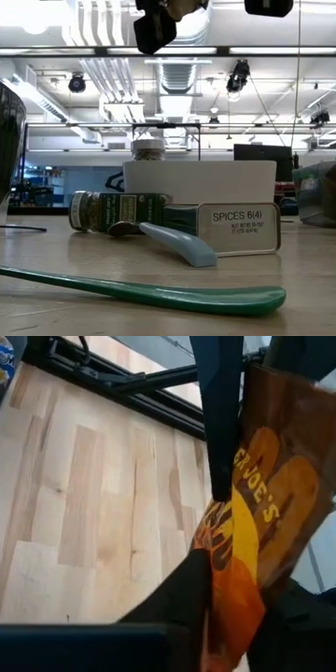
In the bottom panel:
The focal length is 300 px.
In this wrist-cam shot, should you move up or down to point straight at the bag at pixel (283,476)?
Up

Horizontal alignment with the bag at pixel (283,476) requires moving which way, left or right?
Right

